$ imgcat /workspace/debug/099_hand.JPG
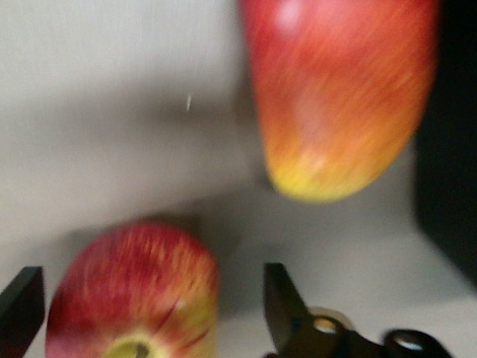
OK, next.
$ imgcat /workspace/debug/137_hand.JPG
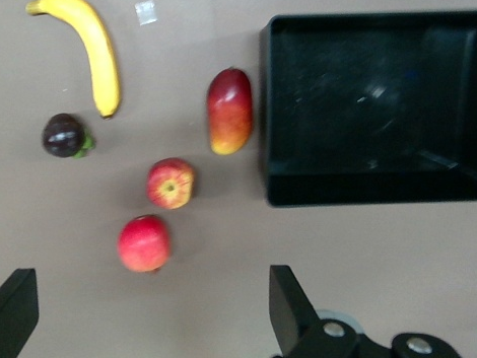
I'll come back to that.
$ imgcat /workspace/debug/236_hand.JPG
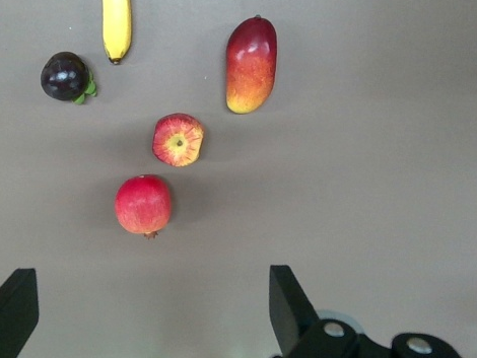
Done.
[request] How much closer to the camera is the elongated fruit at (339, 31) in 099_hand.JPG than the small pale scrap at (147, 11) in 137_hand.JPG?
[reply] 43.6 cm.
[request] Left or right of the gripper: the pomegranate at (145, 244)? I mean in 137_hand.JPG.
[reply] Left.
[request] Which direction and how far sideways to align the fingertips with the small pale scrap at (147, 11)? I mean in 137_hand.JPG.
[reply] 3.7 cm to the left.
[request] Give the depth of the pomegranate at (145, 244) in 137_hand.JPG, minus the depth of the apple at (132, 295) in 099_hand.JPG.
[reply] 42.2 cm.
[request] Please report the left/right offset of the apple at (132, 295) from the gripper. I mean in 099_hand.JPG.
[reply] 0.7 cm to the left.
